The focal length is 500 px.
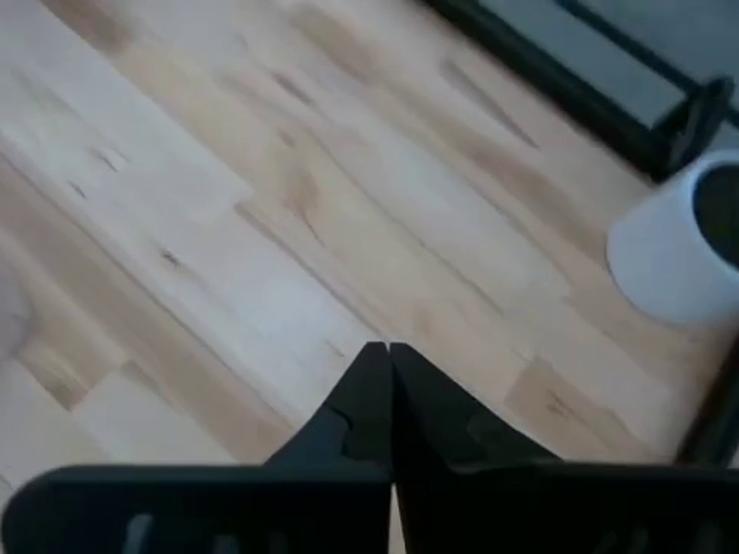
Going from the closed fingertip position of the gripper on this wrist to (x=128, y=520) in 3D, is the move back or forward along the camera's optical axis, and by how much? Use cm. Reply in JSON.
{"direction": "back", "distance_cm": 7.4}

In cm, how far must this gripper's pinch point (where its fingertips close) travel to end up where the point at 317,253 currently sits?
20.9

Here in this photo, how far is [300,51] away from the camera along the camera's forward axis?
0.369 metres

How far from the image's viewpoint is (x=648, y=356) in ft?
1.061

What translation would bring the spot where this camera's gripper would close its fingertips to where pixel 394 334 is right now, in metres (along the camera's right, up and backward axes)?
(0.011, -0.014, -0.191)

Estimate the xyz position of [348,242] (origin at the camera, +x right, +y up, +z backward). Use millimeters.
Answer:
(-14, 22, -319)

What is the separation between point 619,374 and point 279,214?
232 mm

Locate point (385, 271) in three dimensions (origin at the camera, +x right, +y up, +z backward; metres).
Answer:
(0.009, 0.003, -0.315)

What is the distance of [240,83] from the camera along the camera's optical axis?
350 mm

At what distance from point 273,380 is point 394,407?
207 millimetres

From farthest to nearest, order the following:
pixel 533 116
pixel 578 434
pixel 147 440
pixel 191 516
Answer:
pixel 533 116, pixel 578 434, pixel 147 440, pixel 191 516

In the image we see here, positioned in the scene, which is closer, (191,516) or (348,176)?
(191,516)

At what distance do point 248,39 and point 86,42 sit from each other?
0.369 ft

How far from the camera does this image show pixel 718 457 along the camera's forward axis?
29.6 cm

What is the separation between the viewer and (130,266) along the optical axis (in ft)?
0.948

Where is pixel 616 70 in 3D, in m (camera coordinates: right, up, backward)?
(0.190, 0.160, -0.401)

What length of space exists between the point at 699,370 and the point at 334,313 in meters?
0.231

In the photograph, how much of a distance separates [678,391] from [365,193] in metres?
0.229

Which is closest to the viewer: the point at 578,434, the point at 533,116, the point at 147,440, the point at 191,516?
the point at 191,516

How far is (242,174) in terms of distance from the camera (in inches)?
12.76

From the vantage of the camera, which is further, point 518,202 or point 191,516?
point 518,202

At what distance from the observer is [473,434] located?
67 millimetres

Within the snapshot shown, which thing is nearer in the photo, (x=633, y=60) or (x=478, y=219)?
(x=478, y=219)

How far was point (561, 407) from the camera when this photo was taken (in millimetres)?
302

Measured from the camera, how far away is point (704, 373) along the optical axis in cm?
32.4

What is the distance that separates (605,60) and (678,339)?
8.67 inches

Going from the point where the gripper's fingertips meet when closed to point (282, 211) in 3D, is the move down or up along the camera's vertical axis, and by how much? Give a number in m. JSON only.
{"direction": "up", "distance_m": 0.062}
